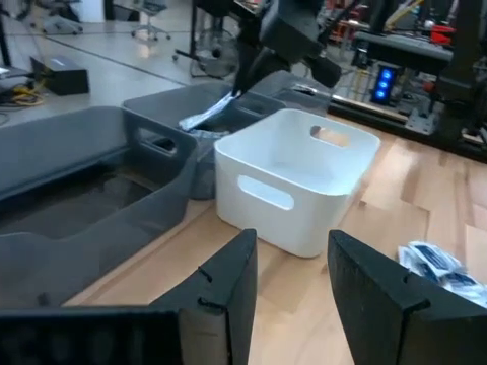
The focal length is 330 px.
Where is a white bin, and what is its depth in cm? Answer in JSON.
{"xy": [287, 155], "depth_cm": 46.1}
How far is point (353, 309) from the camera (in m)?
0.08
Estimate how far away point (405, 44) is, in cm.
96.5
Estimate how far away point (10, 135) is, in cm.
29.1
